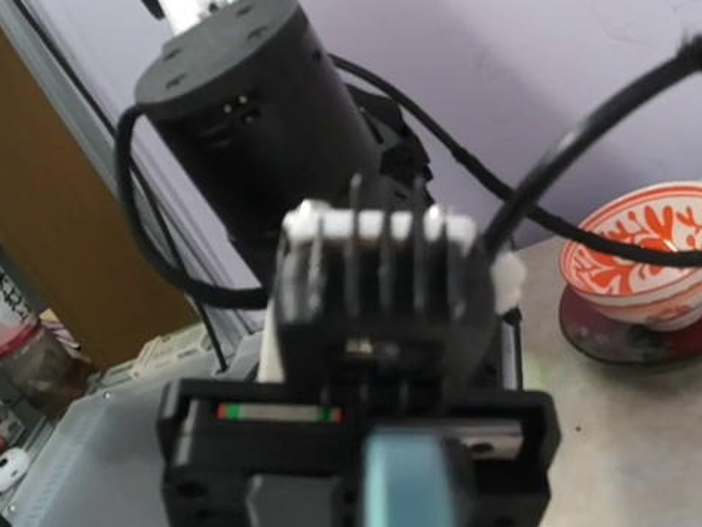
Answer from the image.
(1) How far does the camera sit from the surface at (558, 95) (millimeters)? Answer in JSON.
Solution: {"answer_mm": 614}
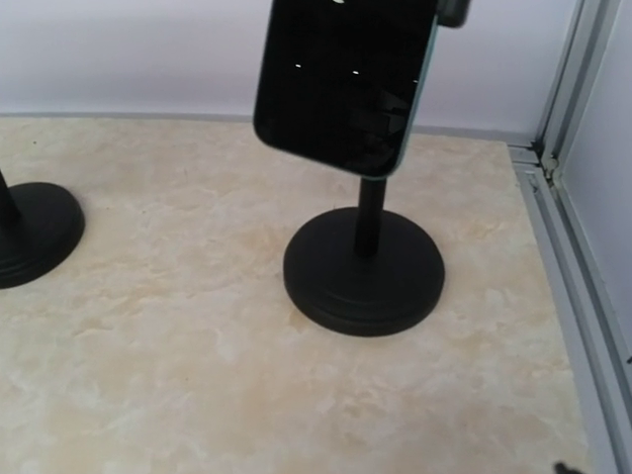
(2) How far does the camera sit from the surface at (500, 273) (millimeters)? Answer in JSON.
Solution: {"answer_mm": 368}
